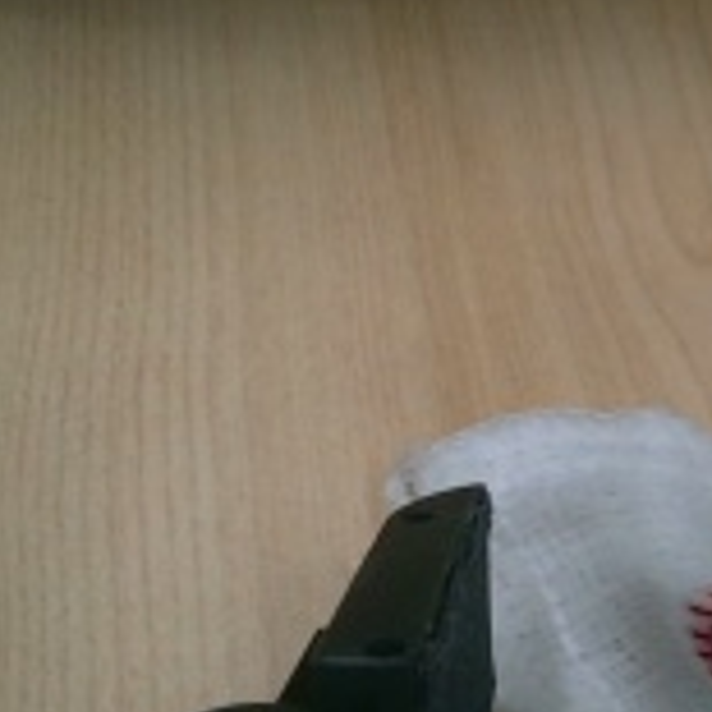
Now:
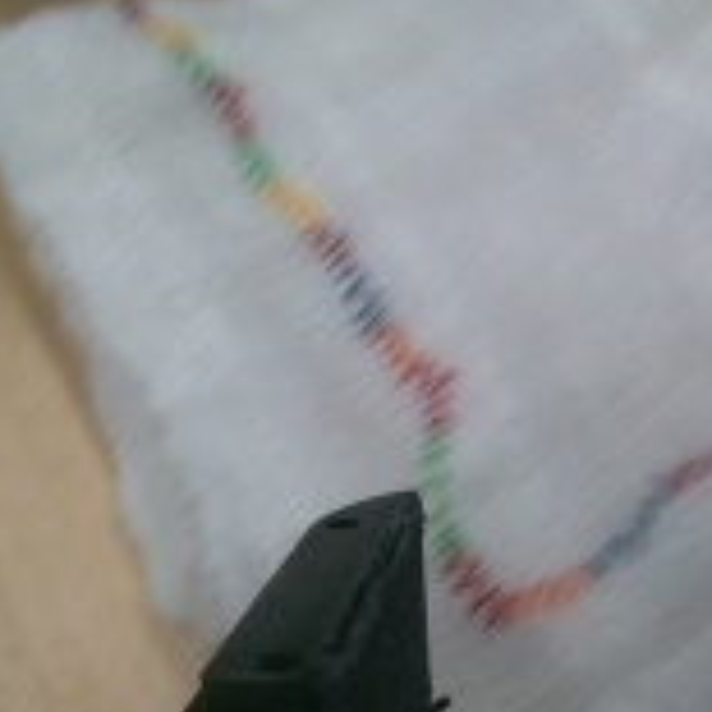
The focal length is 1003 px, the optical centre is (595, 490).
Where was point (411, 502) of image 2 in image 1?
on the gripper
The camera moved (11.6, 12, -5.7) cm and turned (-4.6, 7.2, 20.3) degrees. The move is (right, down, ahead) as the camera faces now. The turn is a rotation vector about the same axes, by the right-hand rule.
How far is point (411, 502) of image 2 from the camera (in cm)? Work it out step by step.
In image 1: it moves with the camera, so can't triangulate
Depth ~ 9.6 cm
